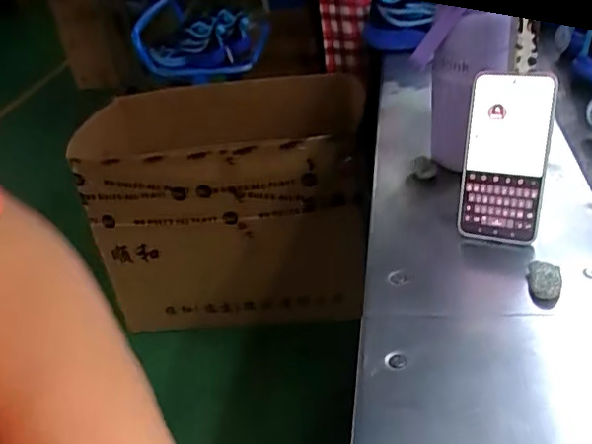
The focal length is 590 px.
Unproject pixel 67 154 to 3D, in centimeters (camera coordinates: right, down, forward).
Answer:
(-58.0, -17.1, 150.4)

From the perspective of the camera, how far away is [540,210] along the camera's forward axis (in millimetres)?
575

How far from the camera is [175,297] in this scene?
62.23 inches

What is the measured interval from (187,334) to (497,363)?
130.2cm

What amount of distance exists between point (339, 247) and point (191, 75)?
687 mm

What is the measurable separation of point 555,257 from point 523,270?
40mm

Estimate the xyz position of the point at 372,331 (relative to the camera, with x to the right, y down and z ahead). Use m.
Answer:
(0.066, 0.094, 0.512)

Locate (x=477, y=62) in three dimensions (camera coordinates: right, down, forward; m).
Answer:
(0.189, -0.166, 0.618)

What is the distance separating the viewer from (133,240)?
1.50 meters

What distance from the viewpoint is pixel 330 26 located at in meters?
1.48

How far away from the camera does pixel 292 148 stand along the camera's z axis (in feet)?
3.99

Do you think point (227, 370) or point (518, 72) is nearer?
point (518, 72)

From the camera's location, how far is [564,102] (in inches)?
33.33

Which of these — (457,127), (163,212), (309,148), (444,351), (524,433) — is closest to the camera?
(524,433)

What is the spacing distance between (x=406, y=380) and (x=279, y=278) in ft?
3.32

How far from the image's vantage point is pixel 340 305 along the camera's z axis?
151.2cm

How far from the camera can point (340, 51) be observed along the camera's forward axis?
1536mm

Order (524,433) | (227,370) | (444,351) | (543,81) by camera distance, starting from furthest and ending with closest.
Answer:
(227,370) > (543,81) > (444,351) > (524,433)

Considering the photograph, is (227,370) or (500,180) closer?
(500,180)

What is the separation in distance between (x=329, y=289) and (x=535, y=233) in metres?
0.94

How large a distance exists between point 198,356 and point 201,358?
1.0 centimetres

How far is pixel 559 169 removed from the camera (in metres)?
0.65

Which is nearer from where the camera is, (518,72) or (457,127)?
(518,72)
